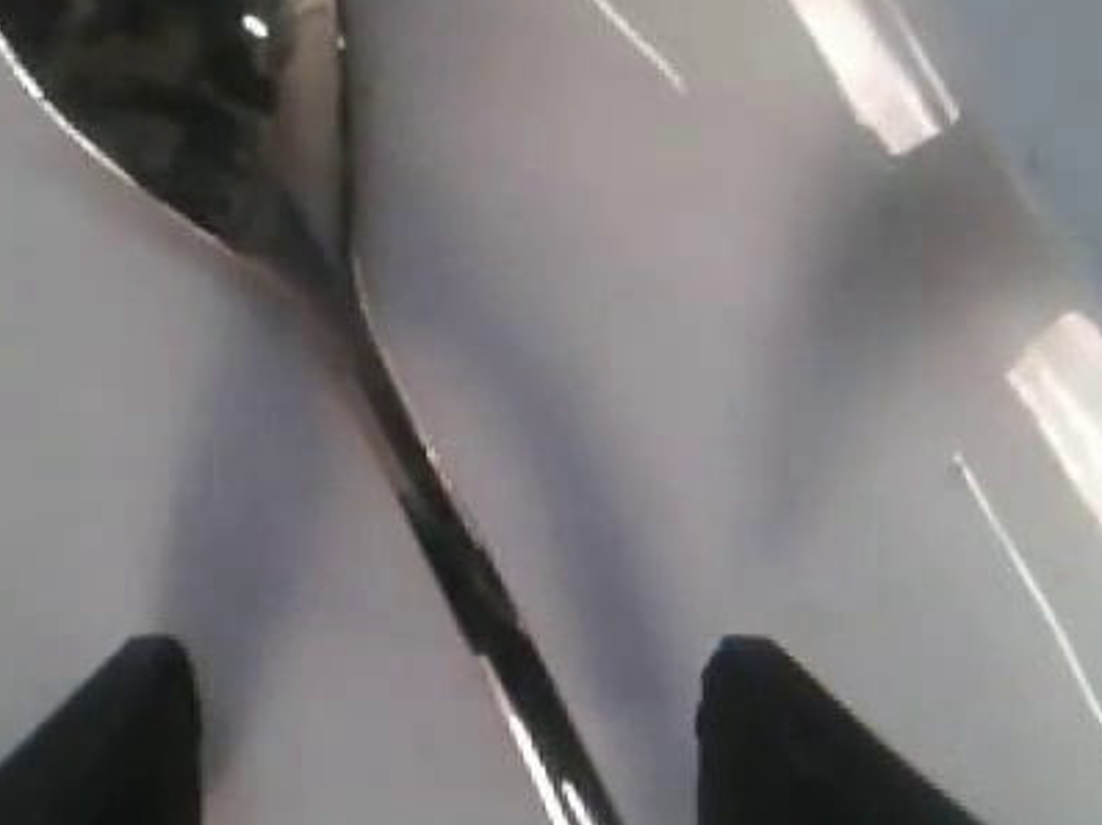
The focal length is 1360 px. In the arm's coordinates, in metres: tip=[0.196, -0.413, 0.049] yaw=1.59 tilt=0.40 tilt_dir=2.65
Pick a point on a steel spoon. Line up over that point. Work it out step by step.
Steel spoon: pixel (145, 4)
Going straight down, the gripper lands at: (424, 703)
Gap right in the image ≈ -0.026 m
Gap up in the image ≈ 0.063 m
Image right, in the arm's axes = (cos(yaw), sin(yaw)) = (cos(1.59), sin(1.59)) = (-0.019, 1.000)
Image up, in the arm's axes = (-sin(yaw), cos(yaw)) = (-1.000, -0.019)
Move = gap right · image right + gap up · image up = -0.026 · (-0.019, 1.000) + 0.063 · (-1.000, -0.019) = (-0.063, -0.027) m
New position = tip + move = (0.196, -0.413) + (-0.063, -0.027) = (0.133, -0.440) m
Length of the move = √((-0.063)² + (-0.027)²) = 0.069 m
Lined up to begin with (within 0.02 m)? 0.069 ≥ 0.02, so no
